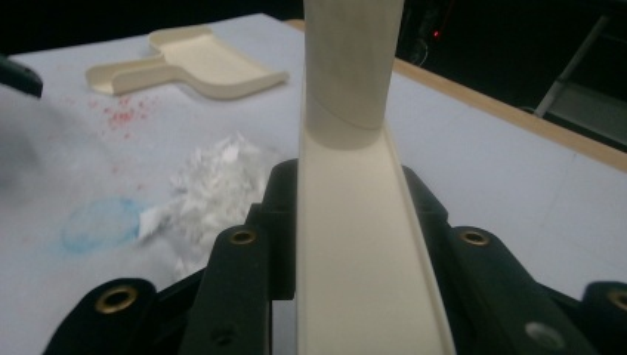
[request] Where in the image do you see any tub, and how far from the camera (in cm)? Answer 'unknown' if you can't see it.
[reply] unknown
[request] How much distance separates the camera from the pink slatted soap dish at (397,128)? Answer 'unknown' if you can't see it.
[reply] unknown
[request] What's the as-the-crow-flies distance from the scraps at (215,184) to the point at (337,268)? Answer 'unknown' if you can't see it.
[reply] 19.2 cm
